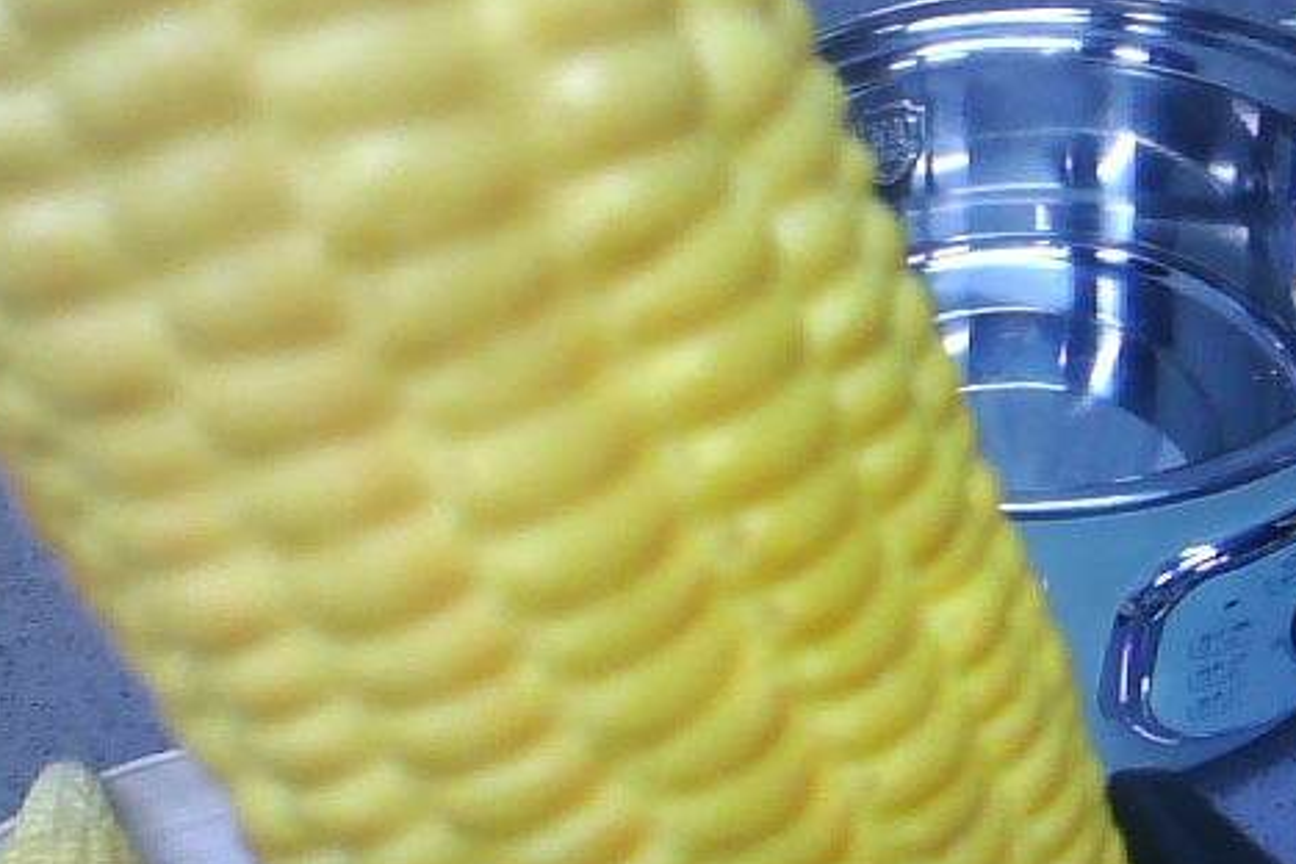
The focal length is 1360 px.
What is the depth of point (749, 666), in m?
0.071
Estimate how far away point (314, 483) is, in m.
0.062
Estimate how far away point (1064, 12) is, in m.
0.453
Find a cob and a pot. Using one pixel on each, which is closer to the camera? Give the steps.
Cob: pixel (527, 499), depth: about 6.4 cm
Pot: pixel (1192, 236), depth: about 46.0 cm
Compare the depths: 6.4 < 46.0
Closer: cob
